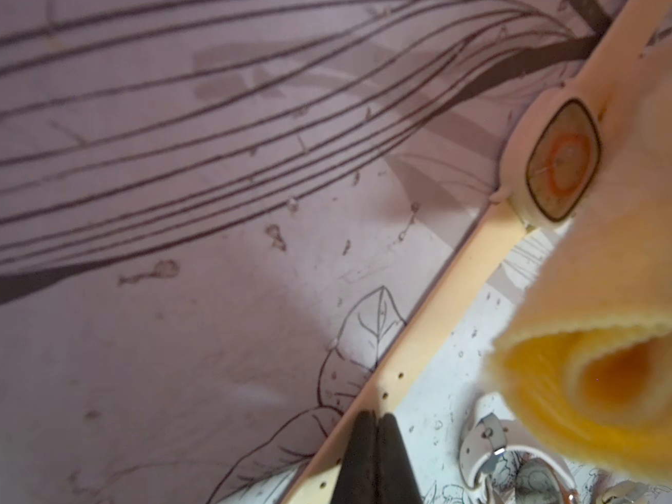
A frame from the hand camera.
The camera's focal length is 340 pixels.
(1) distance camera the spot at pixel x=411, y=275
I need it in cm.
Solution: 9 cm
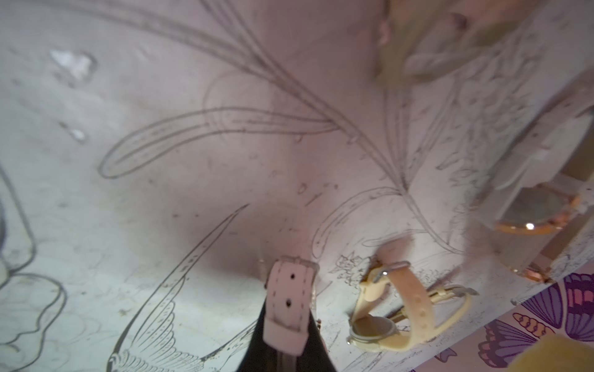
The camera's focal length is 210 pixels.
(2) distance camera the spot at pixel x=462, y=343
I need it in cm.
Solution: 45 cm
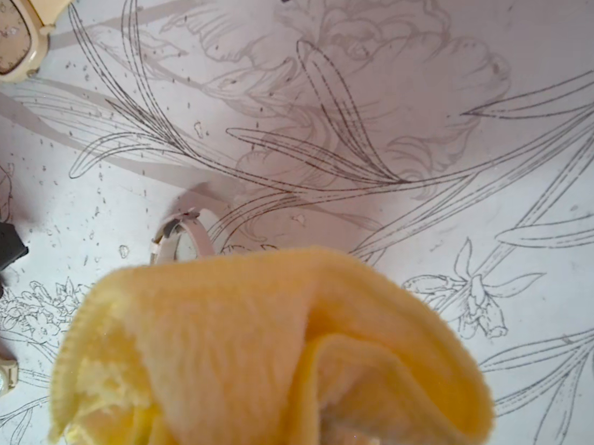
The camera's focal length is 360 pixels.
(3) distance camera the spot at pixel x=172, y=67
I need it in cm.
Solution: 14 cm
